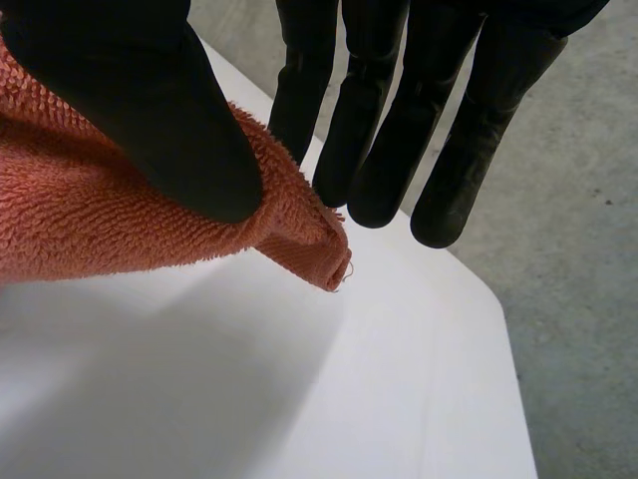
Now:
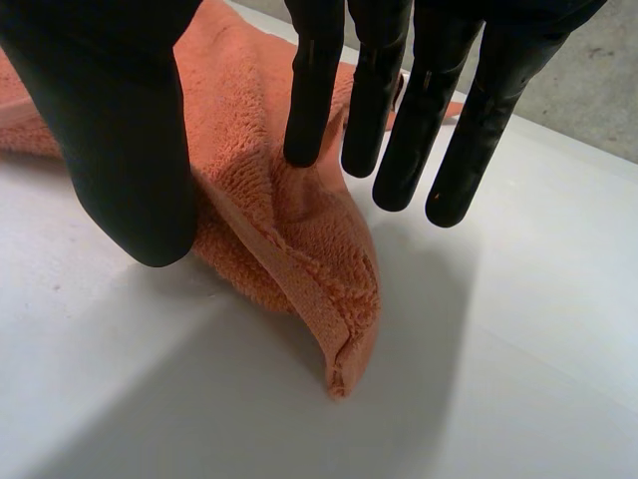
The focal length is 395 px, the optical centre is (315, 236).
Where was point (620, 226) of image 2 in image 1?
[371, 323]
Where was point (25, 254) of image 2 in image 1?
out of view
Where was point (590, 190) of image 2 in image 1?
[372, 281]
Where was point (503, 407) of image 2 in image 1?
out of view
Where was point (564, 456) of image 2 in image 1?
out of view
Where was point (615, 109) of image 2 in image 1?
hidden
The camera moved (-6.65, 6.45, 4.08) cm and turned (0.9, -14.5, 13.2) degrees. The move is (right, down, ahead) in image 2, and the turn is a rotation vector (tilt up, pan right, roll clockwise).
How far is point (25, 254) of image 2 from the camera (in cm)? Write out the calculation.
Match in image 1: out of view, so can't triangulate
Estimated depth ≈ 11.2 cm
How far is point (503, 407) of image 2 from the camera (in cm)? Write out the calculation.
Match in image 1: out of view, so can't triangulate
Estimated depth ≈ 11.4 cm
